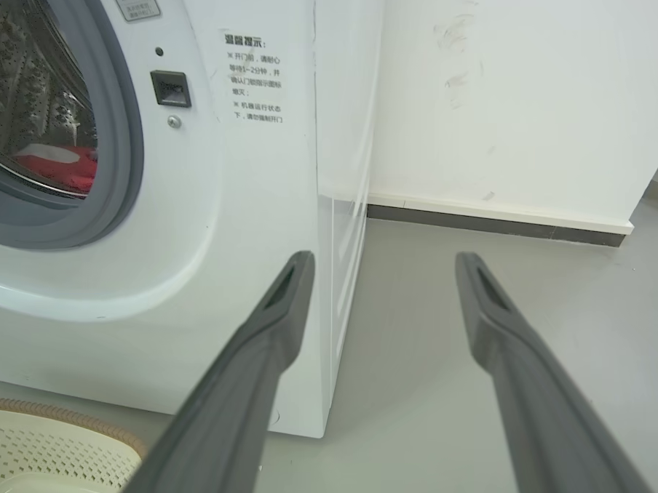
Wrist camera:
Check if the surface at (536, 412) is closer to camera than the surface at (202, 335).
yes
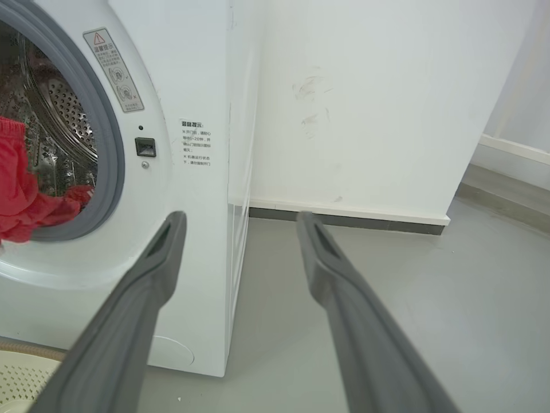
Check if the surface at (278, 191) is closer to camera than the surface at (205, 245).
no
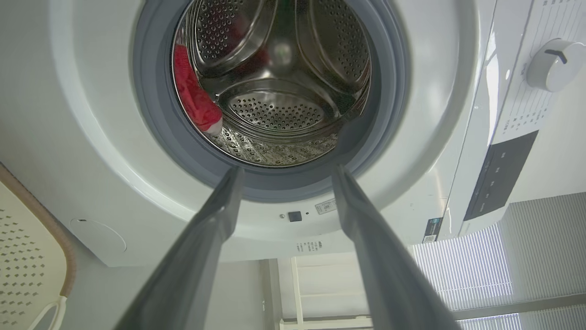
Check if the surface at (103, 254) is closer to camera than the surface at (498, 167).
no
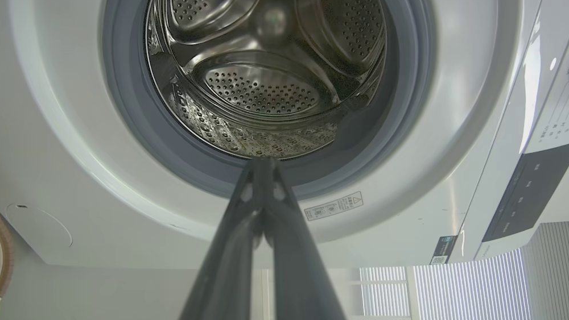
Check if the surface at (77, 288) is closer to camera than the surface at (368, 160).
no
